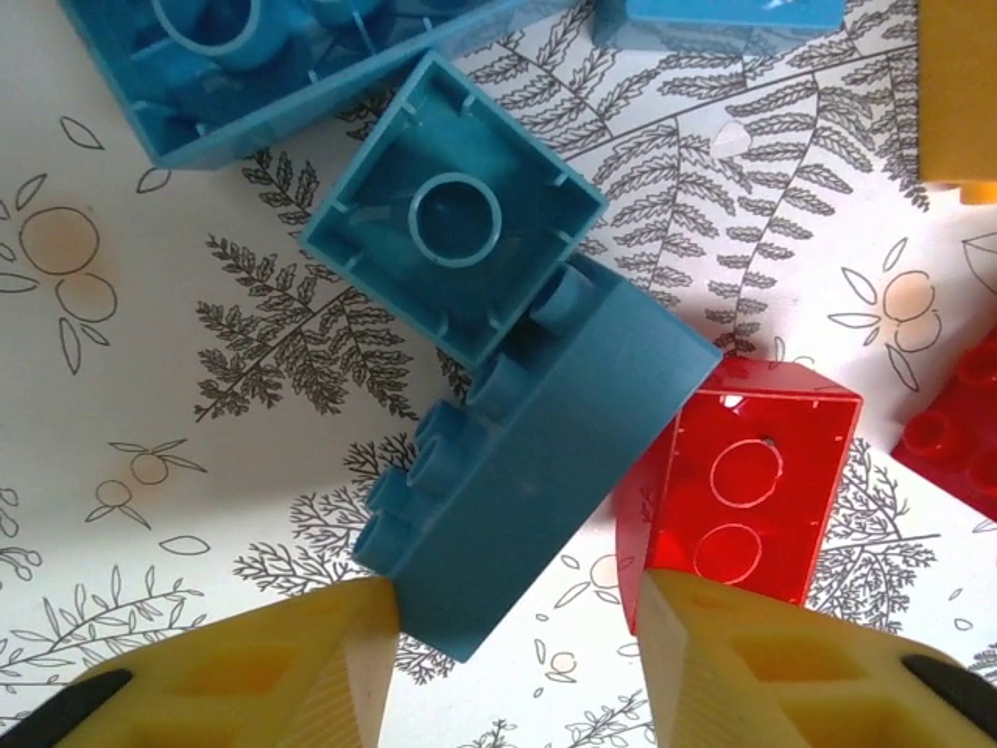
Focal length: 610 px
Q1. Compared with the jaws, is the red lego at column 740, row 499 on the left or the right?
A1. Right

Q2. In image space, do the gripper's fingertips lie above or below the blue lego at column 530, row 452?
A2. Below

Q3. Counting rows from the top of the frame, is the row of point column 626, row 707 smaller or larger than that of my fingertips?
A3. Larger

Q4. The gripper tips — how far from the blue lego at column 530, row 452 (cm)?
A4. 2.5 centimetres

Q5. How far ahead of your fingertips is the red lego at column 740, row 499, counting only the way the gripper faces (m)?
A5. 0.015 metres

